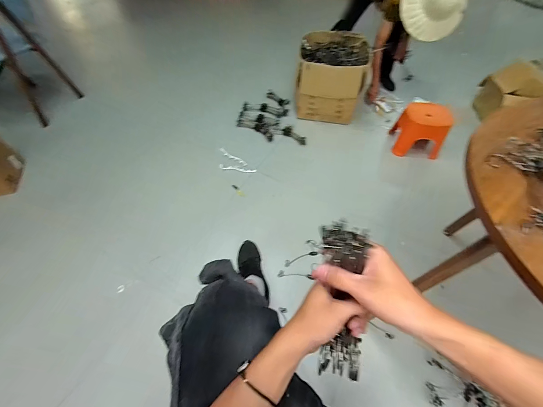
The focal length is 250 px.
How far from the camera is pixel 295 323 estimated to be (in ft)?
1.089

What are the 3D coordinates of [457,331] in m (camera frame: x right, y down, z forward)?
(0.196, 0.134, 0.267)

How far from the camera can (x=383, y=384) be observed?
87.7cm

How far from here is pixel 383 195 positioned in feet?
5.214

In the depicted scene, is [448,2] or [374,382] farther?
[448,2]

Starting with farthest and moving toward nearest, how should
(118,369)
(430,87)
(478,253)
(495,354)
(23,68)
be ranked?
1. (430,87)
2. (23,68)
3. (118,369)
4. (478,253)
5. (495,354)

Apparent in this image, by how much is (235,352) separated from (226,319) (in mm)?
44

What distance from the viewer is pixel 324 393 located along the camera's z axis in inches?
34.22

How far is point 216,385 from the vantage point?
32.9 centimetres

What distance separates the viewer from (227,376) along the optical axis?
1.084ft

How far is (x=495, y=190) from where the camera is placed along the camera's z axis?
0.473 meters

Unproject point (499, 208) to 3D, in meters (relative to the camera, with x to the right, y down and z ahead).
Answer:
(0.398, 0.008, 0.444)

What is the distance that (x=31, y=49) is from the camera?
5.256 ft

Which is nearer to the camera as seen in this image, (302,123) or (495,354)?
(495,354)

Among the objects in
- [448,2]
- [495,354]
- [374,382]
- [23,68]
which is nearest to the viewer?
[495,354]

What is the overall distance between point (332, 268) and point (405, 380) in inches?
33.61

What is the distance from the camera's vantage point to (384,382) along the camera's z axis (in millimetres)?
878

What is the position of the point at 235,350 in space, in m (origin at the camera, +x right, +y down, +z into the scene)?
(-0.048, 0.199, 0.343)

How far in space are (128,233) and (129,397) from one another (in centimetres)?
71.1

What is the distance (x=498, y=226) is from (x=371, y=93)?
158.2cm

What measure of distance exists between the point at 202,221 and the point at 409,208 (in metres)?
1.243

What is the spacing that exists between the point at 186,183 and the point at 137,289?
2.600 ft

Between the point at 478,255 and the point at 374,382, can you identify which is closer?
the point at 478,255
